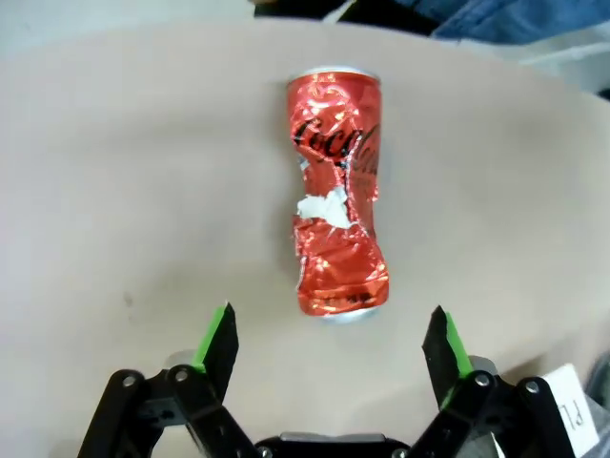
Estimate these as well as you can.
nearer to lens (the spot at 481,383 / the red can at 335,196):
spot at 481,383
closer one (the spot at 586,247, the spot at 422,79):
spot at 422,79
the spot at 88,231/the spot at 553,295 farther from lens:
spot at 553,295
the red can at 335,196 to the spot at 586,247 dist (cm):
31.6
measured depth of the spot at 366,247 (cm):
17.0
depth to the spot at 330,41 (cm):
19.3
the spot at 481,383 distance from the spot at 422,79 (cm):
19.5
